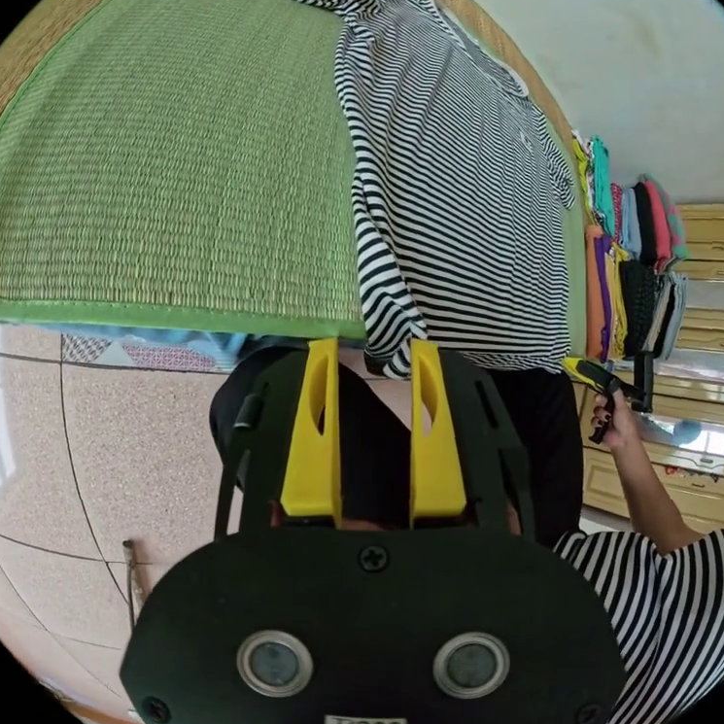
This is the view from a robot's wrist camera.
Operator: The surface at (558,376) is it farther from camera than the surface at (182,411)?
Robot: No.
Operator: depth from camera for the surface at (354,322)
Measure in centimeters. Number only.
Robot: 20.4
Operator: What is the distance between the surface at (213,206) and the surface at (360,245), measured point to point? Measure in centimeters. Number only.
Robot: 10.9
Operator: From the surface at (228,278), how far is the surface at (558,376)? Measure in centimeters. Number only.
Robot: 59.8
